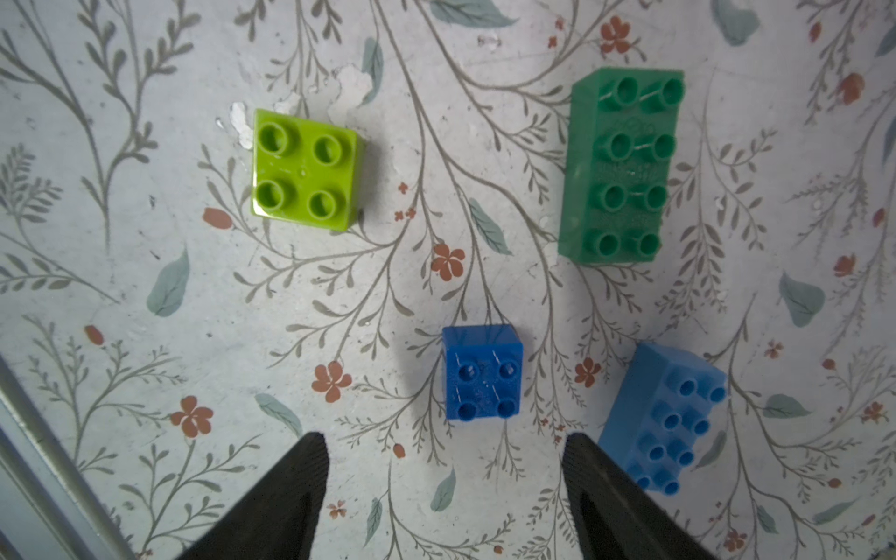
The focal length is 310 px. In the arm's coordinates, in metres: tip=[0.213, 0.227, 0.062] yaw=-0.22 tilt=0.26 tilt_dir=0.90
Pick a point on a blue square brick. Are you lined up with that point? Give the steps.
Blue square brick: at (483, 348)
Where the gripper would land: (433, 361)
Offset right in the picture ~ 0.019 m
Offset up in the picture ~ 0.016 m
Picture right, in the arm's axes = (cos(yaw), sin(yaw)) = (cos(-0.22), sin(-0.22)) = (0.976, -0.218)
Picture up, in the arm's axes = (-sin(yaw), cos(yaw)) = (0.218, 0.976)
Move = offset right * picture right + offset up * picture up = 0.019 * (0.976, -0.218) + 0.016 * (0.218, 0.976) = (0.022, 0.011) m
New position = tip + move = (0.213, 0.227) + (0.022, 0.011) = (0.235, 0.238) m
Distance to move = sqrt(0.022**2 + 0.011**2) = 0.025 m
Lined up (within 0.02 m)? 0.025 >= 0.02, so no
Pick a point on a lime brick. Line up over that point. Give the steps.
Lime brick: at (306, 158)
Where the gripper would land: (433, 361)
Offset right in the picture ~ -0.043 m
Offset up in the picture ~ 0.082 m
Picture right, in the arm's axes = (cos(yaw), sin(yaw)) = (cos(-0.22), sin(-0.22)) = (0.976, -0.218)
Picture up, in the arm's axes = (-sin(yaw), cos(yaw)) = (0.218, 0.976)
Move = offset right * picture right + offset up * picture up = -0.043 * (0.976, -0.218) + 0.082 * (0.218, 0.976) = (-0.024, 0.089) m
New position = tip + move = (0.213, 0.227) + (-0.024, 0.089) = (0.189, 0.316) m
Distance to move = sqrt((-0.024)**2 + 0.089**2) = 0.092 m
Already lined up (within 0.02 m)? 0.092 >= 0.02, so no
